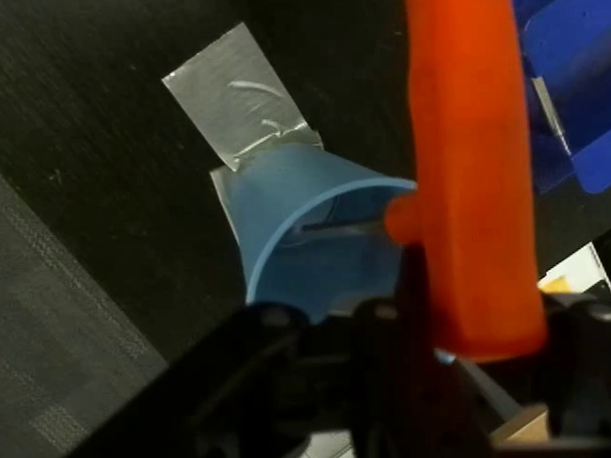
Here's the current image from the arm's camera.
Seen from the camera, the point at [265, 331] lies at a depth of 11.8 cm.
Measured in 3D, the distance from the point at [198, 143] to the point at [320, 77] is 6.6 cm.
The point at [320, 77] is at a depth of 33.4 cm.
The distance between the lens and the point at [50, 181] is 31.3 cm.
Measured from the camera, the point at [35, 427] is 126.4 cm away.
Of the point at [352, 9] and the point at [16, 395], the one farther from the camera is the point at [16, 395].
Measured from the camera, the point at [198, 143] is 32.7 cm away.
